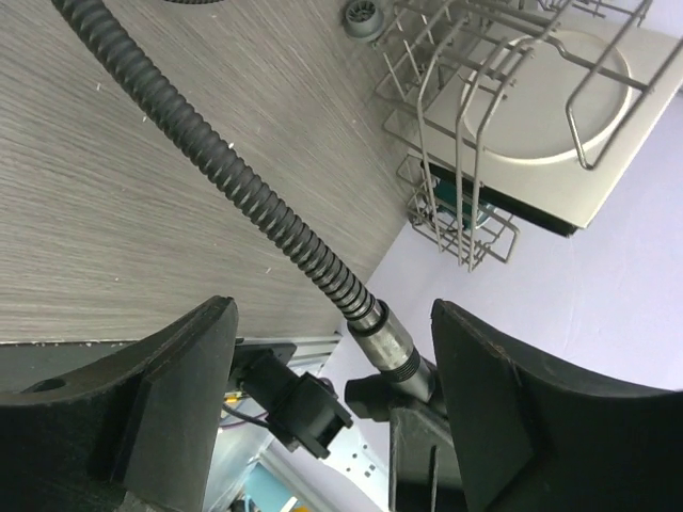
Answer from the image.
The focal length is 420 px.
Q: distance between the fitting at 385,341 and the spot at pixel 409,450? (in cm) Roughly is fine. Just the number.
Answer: 8
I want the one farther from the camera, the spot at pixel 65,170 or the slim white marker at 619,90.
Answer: not in view
